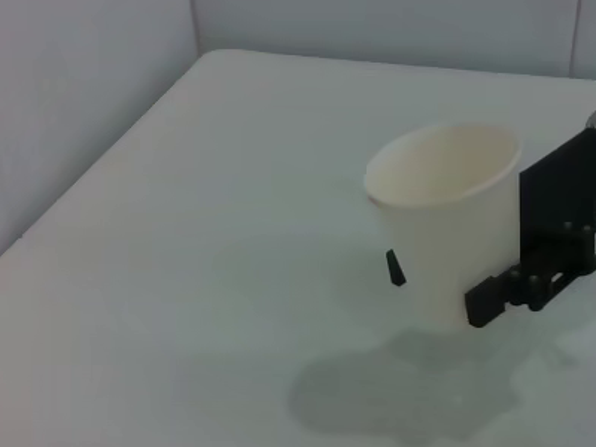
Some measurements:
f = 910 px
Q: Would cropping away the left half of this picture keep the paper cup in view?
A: Yes.
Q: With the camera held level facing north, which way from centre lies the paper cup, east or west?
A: East.
